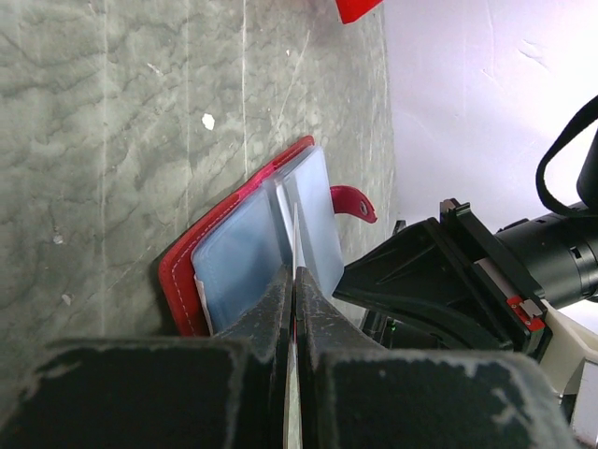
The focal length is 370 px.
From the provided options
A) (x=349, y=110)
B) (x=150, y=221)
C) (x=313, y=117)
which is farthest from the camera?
(x=349, y=110)

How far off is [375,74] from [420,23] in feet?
0.546

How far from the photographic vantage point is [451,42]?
53.8 cm

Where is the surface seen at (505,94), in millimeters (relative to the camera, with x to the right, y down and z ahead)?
(308, -198, 540)

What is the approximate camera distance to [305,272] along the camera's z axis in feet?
0.424

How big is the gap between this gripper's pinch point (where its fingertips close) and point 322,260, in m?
0.074

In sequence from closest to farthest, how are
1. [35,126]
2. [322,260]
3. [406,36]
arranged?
[35,126], [322,260], [406,36]

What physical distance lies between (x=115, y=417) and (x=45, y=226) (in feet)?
0.248

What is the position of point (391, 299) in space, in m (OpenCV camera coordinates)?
(0.060, 0.046, 0.233)

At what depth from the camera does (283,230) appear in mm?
182

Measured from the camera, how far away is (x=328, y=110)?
0.285m

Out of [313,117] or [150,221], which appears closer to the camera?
[150,221]

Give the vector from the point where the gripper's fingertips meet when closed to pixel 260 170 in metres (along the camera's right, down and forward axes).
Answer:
(-0.020, -0.046, 0.030)

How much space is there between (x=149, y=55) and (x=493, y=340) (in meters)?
0.203

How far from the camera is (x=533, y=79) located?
519 mm

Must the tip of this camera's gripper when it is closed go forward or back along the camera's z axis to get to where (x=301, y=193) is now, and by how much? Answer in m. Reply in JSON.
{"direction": "forward", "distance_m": 0.045}

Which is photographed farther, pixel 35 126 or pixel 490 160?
pixel 490 160

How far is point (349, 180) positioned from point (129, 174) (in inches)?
9.82

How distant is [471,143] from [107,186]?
598 millimetres

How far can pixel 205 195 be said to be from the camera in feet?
0.471

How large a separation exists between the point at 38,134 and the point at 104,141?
1.8 centimetres

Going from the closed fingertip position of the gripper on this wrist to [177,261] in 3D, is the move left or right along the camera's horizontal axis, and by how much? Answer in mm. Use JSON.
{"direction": "left", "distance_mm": 39}

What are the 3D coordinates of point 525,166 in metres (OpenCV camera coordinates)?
(0.357, -0.096, 0.569)

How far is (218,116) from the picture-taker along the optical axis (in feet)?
0.499

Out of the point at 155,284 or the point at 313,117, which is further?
the point at 313,117

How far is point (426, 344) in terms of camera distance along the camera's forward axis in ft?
1.318

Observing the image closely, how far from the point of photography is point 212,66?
14.8 cm
